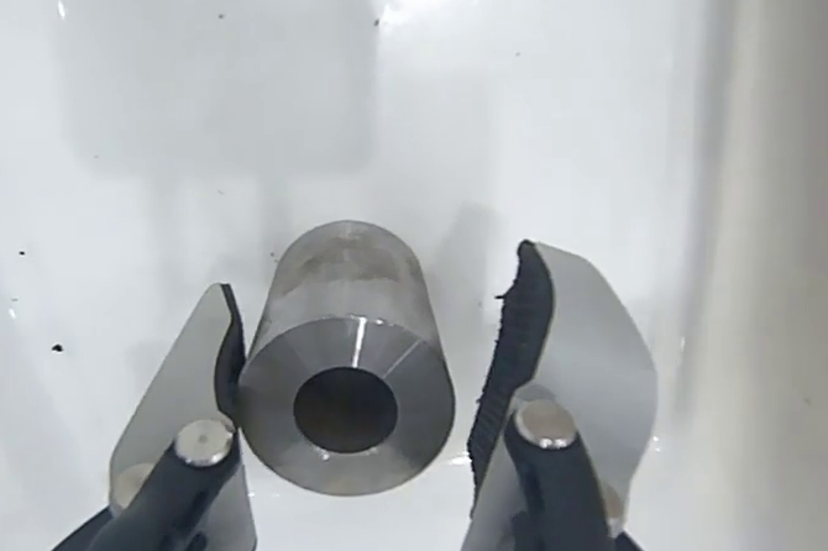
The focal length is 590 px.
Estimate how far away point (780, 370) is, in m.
0.123
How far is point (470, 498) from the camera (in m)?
0.176
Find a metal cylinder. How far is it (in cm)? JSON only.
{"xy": [349, 399], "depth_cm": 10.1}
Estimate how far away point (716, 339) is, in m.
0.144
